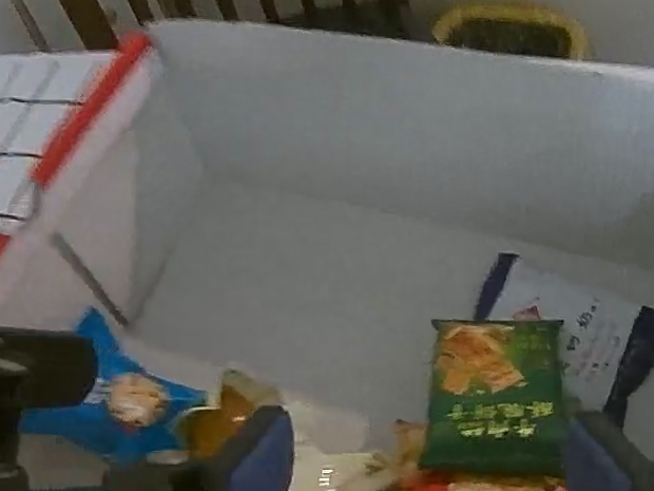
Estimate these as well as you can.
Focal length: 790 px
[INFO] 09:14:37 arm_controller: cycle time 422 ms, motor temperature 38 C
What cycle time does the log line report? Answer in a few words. 422 ms
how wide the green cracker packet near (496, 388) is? 48mm
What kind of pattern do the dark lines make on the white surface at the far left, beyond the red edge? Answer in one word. Grid
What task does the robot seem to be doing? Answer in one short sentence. It seems to be picking or sorting packaged snacks in a white bin.
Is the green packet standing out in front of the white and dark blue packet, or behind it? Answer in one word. Front
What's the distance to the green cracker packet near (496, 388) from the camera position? 271mm
